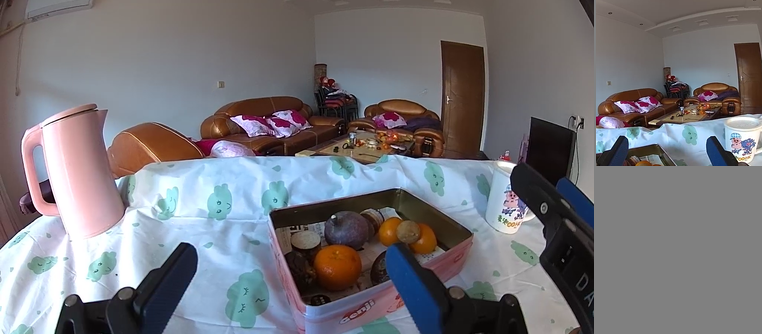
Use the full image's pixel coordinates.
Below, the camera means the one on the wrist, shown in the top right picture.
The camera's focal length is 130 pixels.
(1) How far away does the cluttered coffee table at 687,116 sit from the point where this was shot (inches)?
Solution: Maybe 75.0 in.
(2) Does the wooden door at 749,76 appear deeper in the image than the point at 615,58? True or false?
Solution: true
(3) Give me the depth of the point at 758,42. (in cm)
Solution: 380.4 cm, roughly.
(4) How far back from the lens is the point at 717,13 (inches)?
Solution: 132.0 in, roughly.
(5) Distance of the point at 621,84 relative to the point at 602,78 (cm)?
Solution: They're about 55.7 cm apart.
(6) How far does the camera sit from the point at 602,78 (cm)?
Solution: 262.9 cm.
